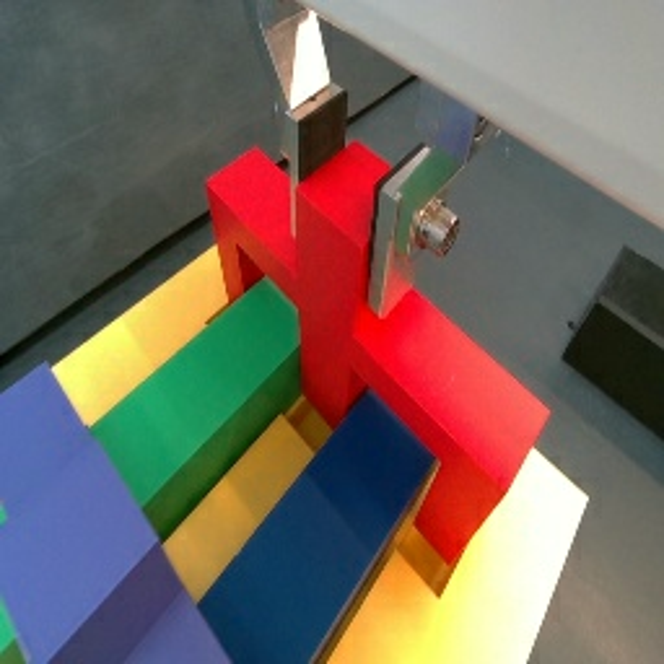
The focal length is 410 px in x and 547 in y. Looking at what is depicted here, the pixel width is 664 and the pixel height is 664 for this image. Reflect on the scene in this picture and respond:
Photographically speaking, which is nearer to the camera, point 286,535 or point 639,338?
point 286,535

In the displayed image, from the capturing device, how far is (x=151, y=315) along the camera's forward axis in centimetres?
23.1

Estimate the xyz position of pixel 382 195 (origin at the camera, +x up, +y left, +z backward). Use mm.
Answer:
(28, -16, -111)

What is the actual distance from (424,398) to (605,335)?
209mm

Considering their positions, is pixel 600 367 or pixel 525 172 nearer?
pixel 600 367

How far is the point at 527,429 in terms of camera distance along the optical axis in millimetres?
134

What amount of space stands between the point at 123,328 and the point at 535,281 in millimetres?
320

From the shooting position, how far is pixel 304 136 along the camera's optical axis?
13.0 centimetres

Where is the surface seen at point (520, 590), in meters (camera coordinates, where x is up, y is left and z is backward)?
(-0.082, -0.084, -0.172)

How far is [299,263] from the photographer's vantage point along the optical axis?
0.158 meters

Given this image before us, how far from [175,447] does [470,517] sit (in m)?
0.116

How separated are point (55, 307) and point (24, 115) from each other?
0.099m

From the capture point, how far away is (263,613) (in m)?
0.135

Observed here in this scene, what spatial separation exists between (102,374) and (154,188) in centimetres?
15.4

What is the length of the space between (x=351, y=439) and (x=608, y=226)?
0.365m

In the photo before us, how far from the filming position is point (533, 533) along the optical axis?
0.606 ft

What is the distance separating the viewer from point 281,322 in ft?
0.653

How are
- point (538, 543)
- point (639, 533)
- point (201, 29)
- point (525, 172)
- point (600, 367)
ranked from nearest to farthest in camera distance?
point (538, 543)
point (639, 533)
point (600, 367)
point (201, 29)
point (525, 172)

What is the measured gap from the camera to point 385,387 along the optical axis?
150mm

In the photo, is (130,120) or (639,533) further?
(130,120)

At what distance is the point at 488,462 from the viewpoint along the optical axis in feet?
0.420

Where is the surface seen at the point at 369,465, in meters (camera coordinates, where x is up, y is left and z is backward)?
(-0.039, -0.018, -0.163)

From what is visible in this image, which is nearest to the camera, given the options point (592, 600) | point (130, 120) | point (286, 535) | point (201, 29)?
point (286, 535)
